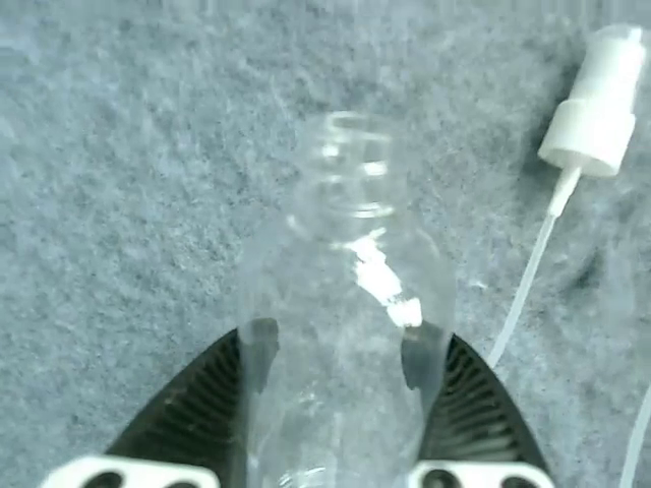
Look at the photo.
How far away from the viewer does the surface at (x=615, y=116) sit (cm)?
The camera sees the surface at (x=615, y=116) at a depth of 13.6 cm.
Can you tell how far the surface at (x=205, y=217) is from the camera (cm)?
Measured from the camera, the surface at (x=205, y=217) is 14.6 cm away.
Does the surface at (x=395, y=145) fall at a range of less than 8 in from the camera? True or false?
true
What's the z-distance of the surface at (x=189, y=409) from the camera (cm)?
The camera is separated from the surface at (x=189, y=409) by 9.0 cm.
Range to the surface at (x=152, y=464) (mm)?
From the viewpoint of this photo, the surface at (x=152, y=464) is 75 mm away.
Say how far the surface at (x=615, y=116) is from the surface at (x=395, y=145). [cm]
The 3D distance between the surface at (x=615, y=116) and the surface at (x=395, y=145) comes to 6.5 cm.
